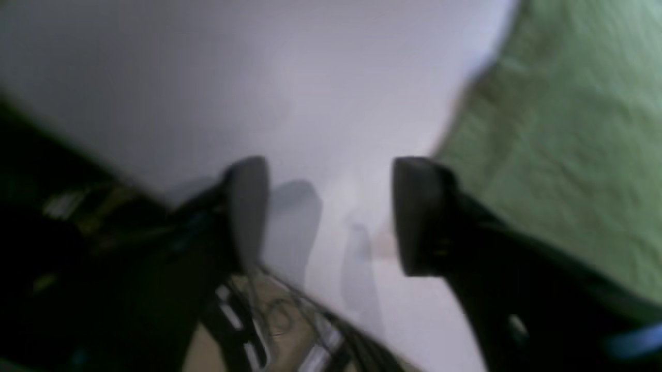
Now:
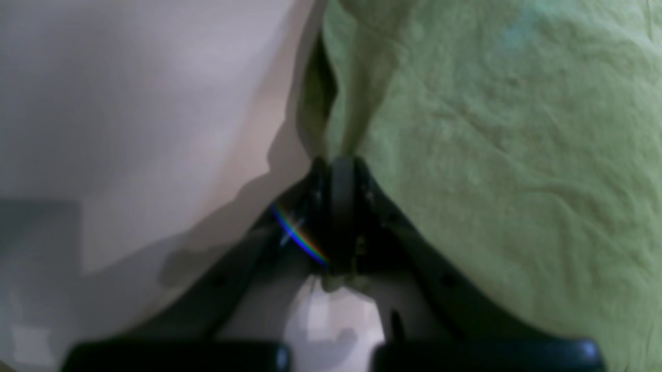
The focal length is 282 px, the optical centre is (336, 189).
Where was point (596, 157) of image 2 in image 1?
[642, 218]
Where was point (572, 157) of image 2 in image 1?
[622, 216]
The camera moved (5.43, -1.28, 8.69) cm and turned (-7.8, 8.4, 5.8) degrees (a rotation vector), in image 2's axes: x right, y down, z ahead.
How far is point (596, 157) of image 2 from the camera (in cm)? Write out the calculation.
In image 1: (642, 218)
Lens distortion: too large to triangulate
Estimated depth ≈ 16.0 cm
